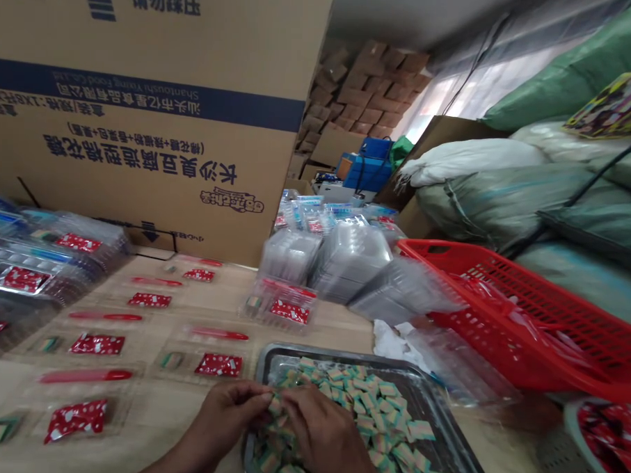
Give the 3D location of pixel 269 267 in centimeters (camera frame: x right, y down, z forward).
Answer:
(-10.6, 9.2, 49.3)

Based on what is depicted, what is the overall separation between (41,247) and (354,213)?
922 millimetres

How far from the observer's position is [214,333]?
0.390 metres

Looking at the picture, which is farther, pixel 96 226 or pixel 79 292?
pixel 96 226

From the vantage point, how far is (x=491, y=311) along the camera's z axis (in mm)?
489

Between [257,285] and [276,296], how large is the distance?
68mm

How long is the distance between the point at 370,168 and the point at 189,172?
4.625ft

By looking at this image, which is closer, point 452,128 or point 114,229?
point 114,229

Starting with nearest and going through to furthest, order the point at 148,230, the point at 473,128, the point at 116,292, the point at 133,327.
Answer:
1. the point at 133,327
2. the point at 116,292
3. the point at 148,230
4. the point at 473,128

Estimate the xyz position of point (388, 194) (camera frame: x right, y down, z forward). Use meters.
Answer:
(0.467, -0.376, 1.613)

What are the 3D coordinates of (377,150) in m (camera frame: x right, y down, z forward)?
(0.412, -0.807, 1.681)

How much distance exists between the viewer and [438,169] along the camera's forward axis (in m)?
1.157

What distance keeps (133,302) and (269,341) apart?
297 mm

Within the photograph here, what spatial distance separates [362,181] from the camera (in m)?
1.668

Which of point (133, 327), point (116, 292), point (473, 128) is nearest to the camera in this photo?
point (133, 327)

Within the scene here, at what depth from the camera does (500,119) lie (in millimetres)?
1077

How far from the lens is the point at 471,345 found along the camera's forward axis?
536mm

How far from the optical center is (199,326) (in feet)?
1.286

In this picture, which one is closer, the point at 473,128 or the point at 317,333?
the point at 317,333

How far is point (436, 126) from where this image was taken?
123.1cm

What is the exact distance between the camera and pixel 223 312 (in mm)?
437

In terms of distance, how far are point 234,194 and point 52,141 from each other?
0.386 m

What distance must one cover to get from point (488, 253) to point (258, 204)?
75.3 cm
